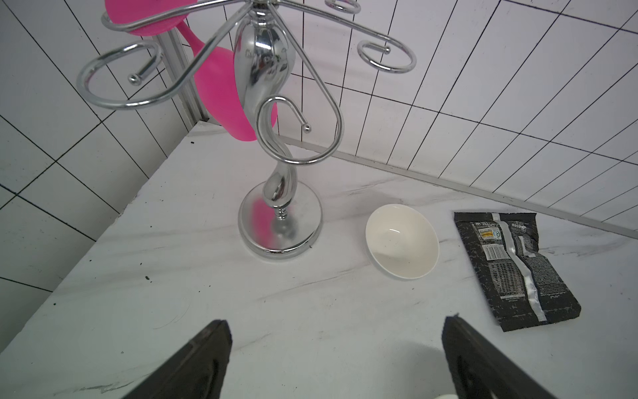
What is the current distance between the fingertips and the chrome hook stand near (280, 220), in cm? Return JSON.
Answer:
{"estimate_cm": 30.7}
